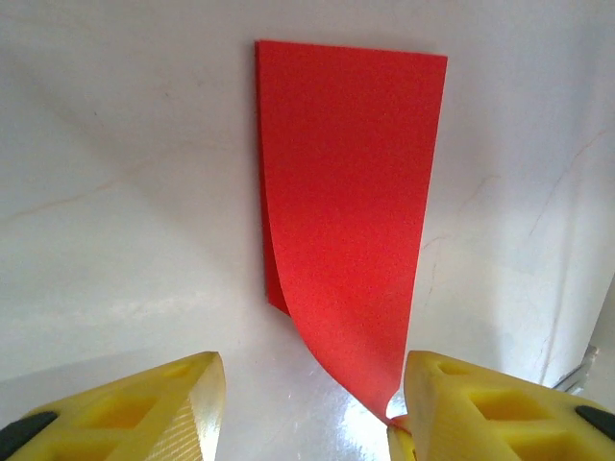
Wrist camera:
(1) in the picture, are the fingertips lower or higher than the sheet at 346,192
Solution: Lower
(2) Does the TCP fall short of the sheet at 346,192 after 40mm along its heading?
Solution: Yes
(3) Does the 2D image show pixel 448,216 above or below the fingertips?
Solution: Above
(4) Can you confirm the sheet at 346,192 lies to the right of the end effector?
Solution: Yes
